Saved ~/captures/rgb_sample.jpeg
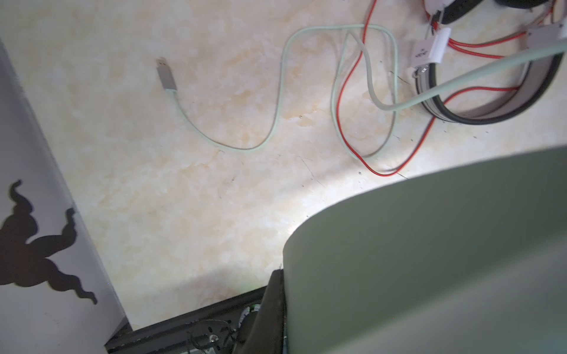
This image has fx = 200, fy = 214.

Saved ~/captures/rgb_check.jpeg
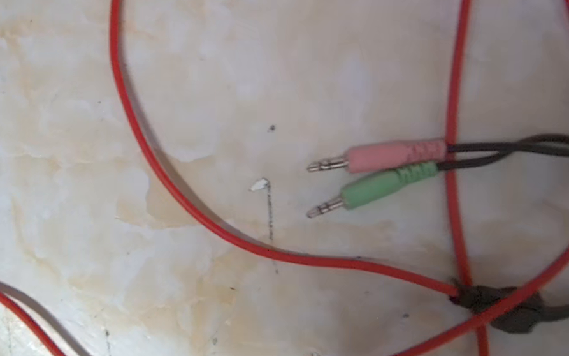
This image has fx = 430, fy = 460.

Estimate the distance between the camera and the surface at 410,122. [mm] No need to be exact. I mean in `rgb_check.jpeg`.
Close to 179mm.
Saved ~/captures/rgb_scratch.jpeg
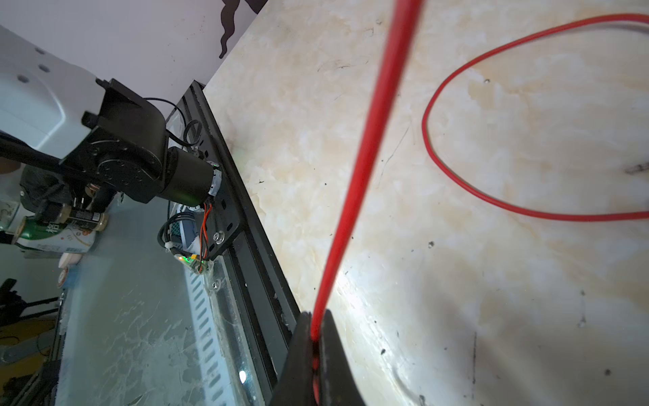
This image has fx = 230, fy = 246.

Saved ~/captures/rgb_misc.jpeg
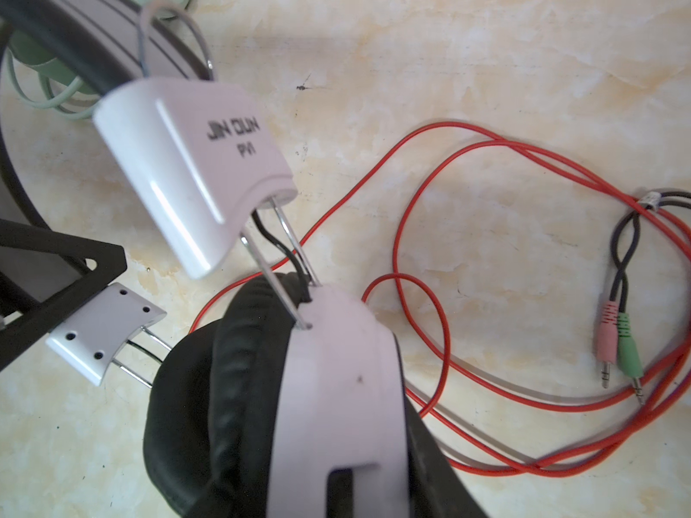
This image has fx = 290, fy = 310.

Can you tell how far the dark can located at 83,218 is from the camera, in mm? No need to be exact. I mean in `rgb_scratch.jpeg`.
The depth is 494mm.
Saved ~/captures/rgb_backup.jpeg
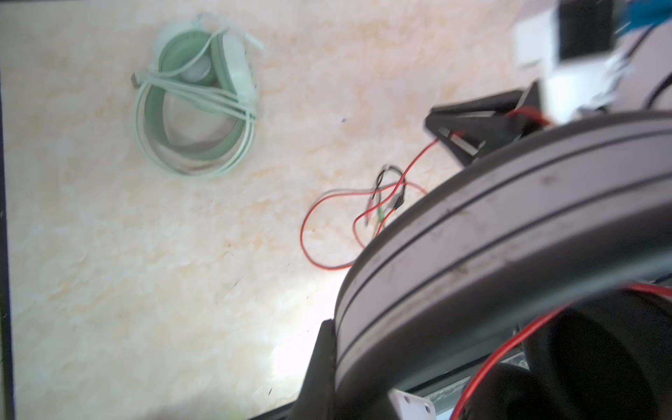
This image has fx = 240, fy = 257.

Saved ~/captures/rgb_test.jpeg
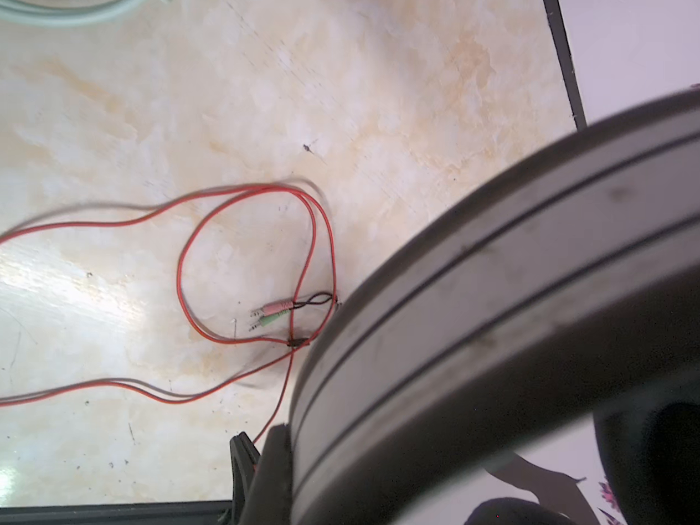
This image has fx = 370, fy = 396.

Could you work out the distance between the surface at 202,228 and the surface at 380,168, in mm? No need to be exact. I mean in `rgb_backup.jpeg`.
Roughly 326mm.
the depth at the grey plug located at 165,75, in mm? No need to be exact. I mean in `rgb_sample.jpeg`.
It's roughly 312mm from the lens.
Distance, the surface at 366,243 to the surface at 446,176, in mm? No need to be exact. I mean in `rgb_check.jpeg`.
Around 38mm, point to point.
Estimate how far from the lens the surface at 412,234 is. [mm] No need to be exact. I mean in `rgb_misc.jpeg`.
The depth is 220mm.
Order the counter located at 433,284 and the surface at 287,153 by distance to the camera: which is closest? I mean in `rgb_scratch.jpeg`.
The counter located at 433,284, by the look of it.
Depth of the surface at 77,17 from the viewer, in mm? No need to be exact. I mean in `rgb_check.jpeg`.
Roughly 169mm.
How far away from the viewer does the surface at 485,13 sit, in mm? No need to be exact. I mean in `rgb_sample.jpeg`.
Estimated at 276mm.
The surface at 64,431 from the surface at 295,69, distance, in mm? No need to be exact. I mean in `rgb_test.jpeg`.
It's about 362mm.
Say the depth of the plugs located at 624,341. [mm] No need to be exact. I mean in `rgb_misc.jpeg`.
Somewhere near 183mm.
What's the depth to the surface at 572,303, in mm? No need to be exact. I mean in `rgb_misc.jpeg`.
The surface at 572,303 sits about 196mm away.
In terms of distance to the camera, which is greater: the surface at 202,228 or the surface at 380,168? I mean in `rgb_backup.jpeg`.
Farther: the surface at 380,168
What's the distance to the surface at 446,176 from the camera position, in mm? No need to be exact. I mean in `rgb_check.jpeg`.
About 177mm from the camera.
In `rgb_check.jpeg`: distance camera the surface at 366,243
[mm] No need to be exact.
Its depth is about 172mm.
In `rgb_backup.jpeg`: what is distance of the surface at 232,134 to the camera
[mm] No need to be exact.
365mm from the camera.
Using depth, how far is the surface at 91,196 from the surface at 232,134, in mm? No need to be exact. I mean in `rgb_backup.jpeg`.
I get 237mm.
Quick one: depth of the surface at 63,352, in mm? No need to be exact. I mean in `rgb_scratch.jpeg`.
Estimated at 439mm.
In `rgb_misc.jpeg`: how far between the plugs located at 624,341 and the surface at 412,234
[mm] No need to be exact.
Roughly 137mm.
